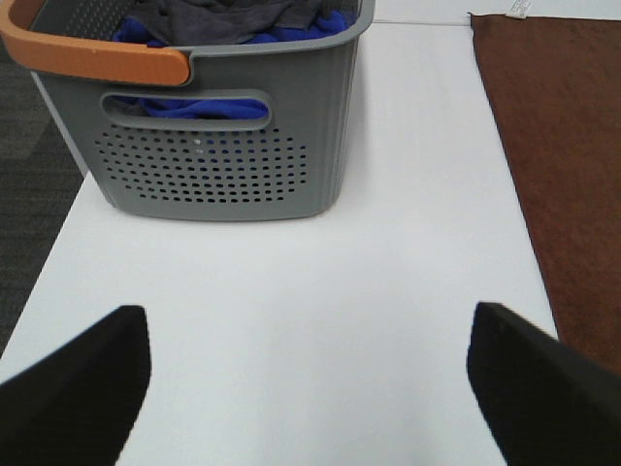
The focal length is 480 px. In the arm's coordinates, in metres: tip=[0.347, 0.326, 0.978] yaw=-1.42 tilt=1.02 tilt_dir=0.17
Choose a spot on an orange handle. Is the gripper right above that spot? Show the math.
Orange handle: at (92, 60)
Where the gripper would land: below the picture
Error right in the picture ≈ -0.137 m
Error up in the picture ≈ 0.213 m
Picture right, in the arm's axes = (cos(yaw), sin(yaw)) = (cos(-1.42), sin(-1.42)) = (0.150, -0.989)
Picture up, in the arm's axes = (-sin(yaw), cos(yaw)) = (0.989, 0.150)
Move = error right · picture right + error up · picture up = -0.137 · (0.150, -0.989) + 0.213 · (0.989, 0.150) = (0.190, 0.167) m
Goal = tip + move = (0.347, 0.326) + (0.190, 0.167) = (0.537, 0.493) m
Length of the move = √(0.190² + 0.167²) = 0.253 m
Lined up (within 0.02 m)? 0.253 ≥ 0.02, so no
